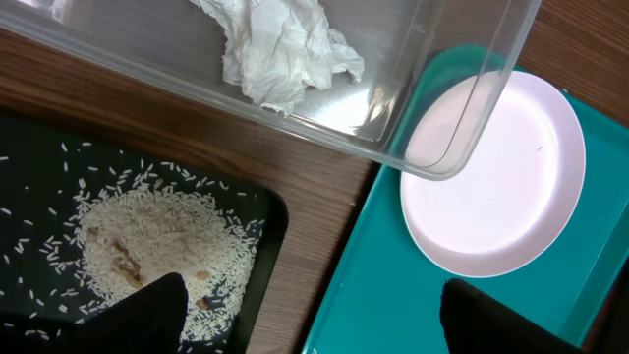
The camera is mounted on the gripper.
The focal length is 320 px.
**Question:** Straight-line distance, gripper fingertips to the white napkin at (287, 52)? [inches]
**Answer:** 6.5 inches.

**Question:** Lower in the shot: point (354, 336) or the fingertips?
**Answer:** Point (354, 336).

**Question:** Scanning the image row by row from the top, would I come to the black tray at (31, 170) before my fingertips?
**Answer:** Yes.

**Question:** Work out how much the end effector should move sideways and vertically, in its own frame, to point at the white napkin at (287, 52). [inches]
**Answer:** 0.7 inches left, 2.1 inches up.

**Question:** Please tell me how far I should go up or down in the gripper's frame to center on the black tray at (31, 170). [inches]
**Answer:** 0.9 inches down.

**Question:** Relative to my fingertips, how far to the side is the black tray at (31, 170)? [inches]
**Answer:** 8.0 inches left.

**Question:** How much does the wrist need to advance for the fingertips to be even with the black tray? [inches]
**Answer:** 5.3 inches.

